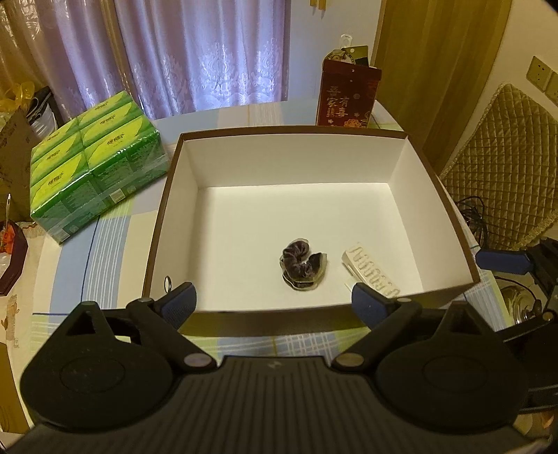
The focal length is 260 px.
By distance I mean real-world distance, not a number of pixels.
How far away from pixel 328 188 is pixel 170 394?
1.334 feet

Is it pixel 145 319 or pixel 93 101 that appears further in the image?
pixel 93 101

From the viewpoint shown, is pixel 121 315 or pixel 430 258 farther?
pixel 430 258

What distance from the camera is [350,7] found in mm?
510

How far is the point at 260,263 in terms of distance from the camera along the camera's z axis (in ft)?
1.15

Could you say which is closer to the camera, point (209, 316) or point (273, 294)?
point (209, 316)

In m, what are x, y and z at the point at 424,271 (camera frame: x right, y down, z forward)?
(0.213, 0.069, 0.320)

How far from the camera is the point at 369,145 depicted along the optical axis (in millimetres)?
362

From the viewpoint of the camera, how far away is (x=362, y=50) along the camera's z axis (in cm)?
36.3

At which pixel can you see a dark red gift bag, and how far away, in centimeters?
(347, 94), 41.6 centimeters

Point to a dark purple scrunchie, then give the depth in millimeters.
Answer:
(302, 267), 310 millimeters

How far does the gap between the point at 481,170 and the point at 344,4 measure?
26.79 inches

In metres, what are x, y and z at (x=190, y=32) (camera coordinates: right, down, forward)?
(-0.423, -0.966, 1.012)

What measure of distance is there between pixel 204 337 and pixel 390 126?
568 millimetres

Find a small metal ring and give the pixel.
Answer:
(167,281)

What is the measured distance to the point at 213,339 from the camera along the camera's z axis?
291 millimetres

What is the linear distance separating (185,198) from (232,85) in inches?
48.37

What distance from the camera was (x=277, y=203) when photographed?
16.01 inches

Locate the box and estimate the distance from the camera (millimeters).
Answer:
(164, 210), 266 millimeters

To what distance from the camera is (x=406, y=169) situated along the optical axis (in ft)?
1.19

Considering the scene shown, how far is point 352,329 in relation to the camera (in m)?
0.30

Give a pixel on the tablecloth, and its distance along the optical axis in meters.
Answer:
(77, 265), 0.335 meters
